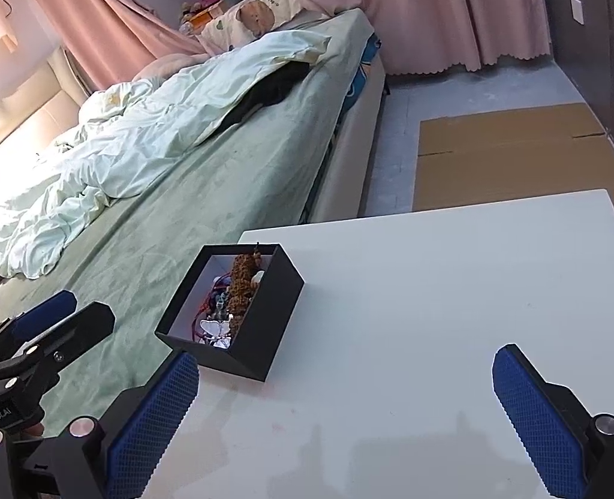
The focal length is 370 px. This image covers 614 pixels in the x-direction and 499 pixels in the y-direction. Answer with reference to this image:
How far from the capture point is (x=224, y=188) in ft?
2.062

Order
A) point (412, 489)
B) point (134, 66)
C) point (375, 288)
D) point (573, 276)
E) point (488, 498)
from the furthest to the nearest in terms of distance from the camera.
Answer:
point (134, 66) > point (375, 288) > point (573, 276) > point (412, 489) > point (488, 498)

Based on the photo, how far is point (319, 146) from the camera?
2.595 ft

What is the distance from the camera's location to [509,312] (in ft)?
0.872

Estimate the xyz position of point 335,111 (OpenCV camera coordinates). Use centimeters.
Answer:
(6.9, -35.7, 90.5)

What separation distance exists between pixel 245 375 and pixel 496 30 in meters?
1.667

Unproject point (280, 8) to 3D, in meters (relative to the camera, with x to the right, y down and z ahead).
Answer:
(-0.159, -1.195, 1.556)

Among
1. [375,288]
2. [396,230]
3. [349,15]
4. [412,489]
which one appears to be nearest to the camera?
[412,489]

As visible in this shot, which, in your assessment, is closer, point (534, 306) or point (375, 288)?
point (534, 306)

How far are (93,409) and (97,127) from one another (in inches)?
54.10

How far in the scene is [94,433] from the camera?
2.61 inches

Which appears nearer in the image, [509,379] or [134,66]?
[509,379]

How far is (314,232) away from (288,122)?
388mm

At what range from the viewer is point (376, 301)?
1.100 feet

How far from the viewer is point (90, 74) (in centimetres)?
198.4

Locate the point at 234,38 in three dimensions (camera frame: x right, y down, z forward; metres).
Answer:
(-0.411, -1.112, 1.708)

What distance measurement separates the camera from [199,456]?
29.4cm

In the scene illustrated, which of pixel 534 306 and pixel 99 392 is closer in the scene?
pixel 534 306

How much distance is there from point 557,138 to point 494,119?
10.67 inches

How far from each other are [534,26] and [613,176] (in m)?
0.877

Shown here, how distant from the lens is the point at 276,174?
62.8 cm

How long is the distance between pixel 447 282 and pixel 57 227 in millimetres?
1014

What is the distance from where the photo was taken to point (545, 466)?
6.3cm
